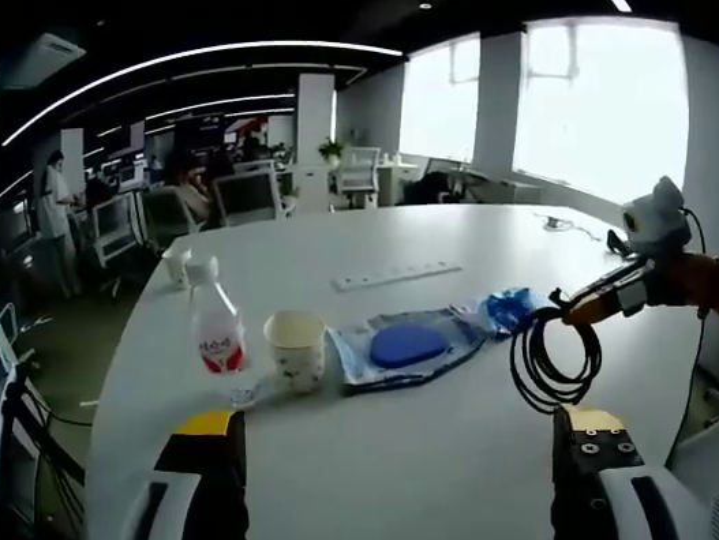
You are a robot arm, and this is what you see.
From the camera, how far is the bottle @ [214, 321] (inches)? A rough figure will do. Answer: 9 in.
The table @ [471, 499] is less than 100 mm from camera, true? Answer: No.
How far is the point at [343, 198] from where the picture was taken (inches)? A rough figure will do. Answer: 134 in.
